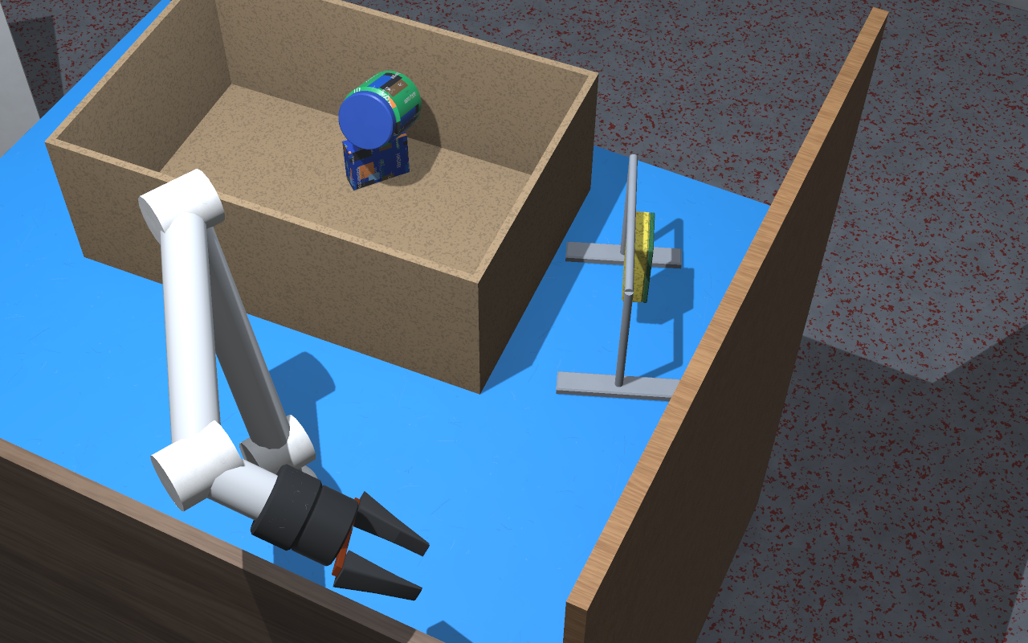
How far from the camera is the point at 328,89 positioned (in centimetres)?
211.0

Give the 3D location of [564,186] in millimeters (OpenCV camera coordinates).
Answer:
(69, -182, 1905)

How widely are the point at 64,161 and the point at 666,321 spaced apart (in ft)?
2.658

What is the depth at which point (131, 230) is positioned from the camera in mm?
1868

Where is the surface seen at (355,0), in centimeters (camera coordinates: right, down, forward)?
(-39.4, -79.6, 351.7)

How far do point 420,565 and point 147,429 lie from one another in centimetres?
40.1

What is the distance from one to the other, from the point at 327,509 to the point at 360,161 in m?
0.805

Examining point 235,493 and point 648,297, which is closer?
point 235,493

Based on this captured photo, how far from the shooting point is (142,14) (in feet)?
11.410

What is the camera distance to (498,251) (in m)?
1.694

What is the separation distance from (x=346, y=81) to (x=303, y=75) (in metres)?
0.075

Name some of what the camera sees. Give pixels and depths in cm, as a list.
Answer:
- box (375, 162): 202.5 cm

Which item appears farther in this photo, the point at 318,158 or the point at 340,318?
the point at 318,158

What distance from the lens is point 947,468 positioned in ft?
8.734

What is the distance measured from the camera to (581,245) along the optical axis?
1972 mm

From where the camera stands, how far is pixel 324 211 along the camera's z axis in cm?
202.1

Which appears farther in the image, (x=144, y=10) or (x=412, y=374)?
(x=144, y=10)

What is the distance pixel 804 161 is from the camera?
1.567 metres
